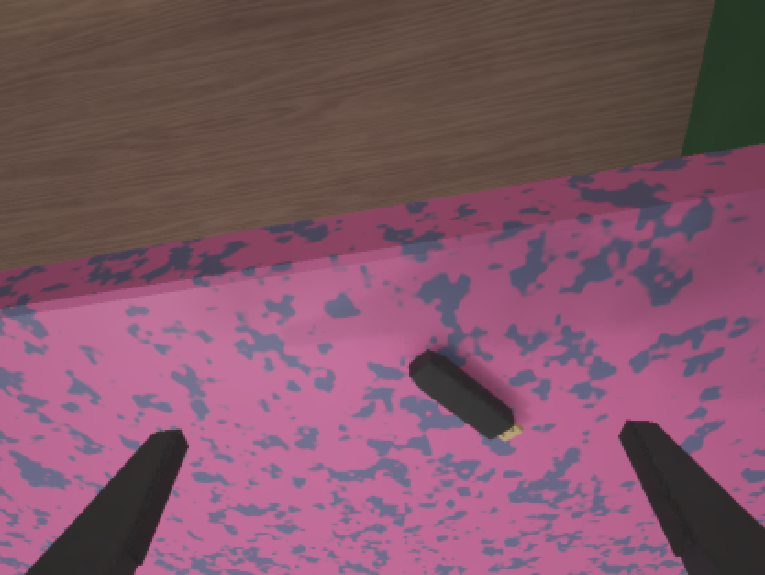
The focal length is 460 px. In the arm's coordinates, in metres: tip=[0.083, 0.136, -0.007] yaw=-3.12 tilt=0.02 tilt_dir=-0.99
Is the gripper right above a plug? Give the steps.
Plug: at (463, 395)
Where the gripper would land: (400, 349)
Error right in the picture: about 0.019 m
Error up in the picture: about -0.010 m
Picture right, in the arm's axes = (cos(yaw), sin(yaw)) = (cos(-3.12), sin(-3.12)) = (-1.000, -0.022)
Picture up, in the arm's axes = (-sin(yaw), cos(yaw)) = (0.022, -1.000)
Move = error right * picture right + error up * picture up = 0.019 * (-1.000, -0.022) + (-0.010) * (0.022, -1.000) = (-0.019, 0.010) m
New position = tip + move = (0.083, 0.136) + (-0.019, 0.010) = (0.064, 0.146) m
Length of the move = sqrt((-0.019)^2 + 0.010^2) = 0.021 m
Lined up (within 0.02 m)? 0.021 >= 0.02, so no
